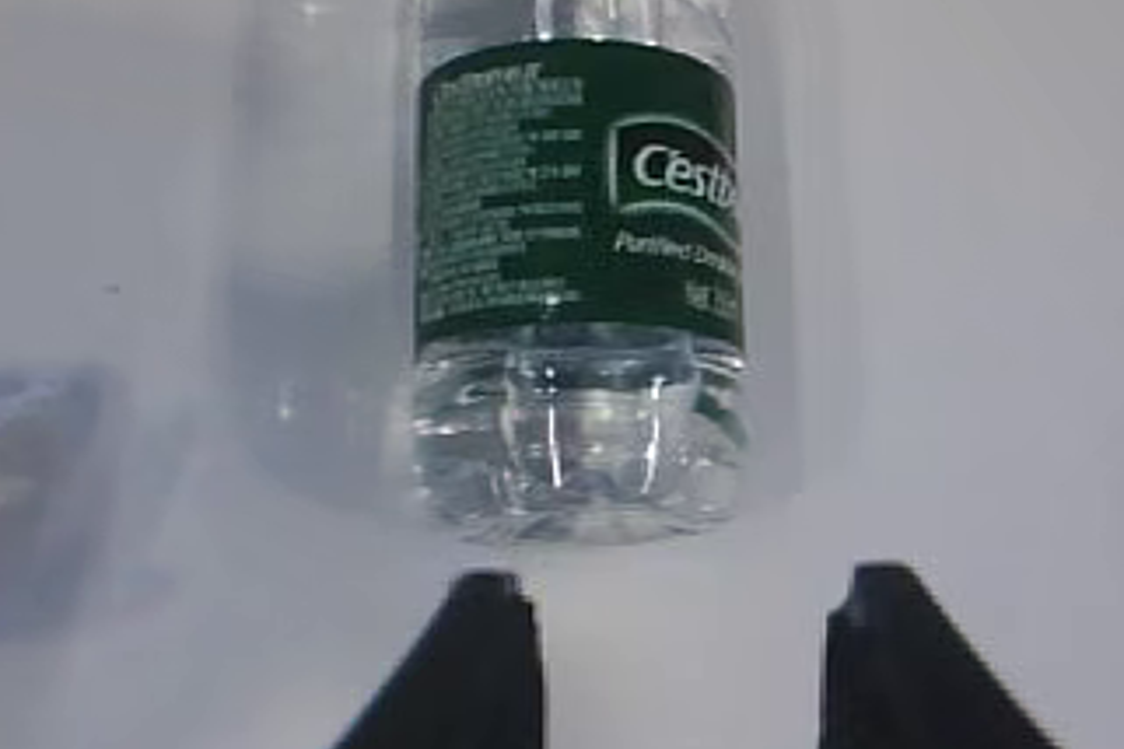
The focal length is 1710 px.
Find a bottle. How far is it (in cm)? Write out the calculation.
Pixel: (583, 362)
Edge pixels: (418, 99), (733, 99)
Span in pixels = 733 - 418 = 315 px
Physical span ~ 5.8 cm
Distance = focal length * physical span / span in pixels = 1710 * 5.8 / 315 = 31.5 cm
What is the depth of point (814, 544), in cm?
34.3
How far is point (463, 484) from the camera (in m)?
0.293
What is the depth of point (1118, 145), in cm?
38.4
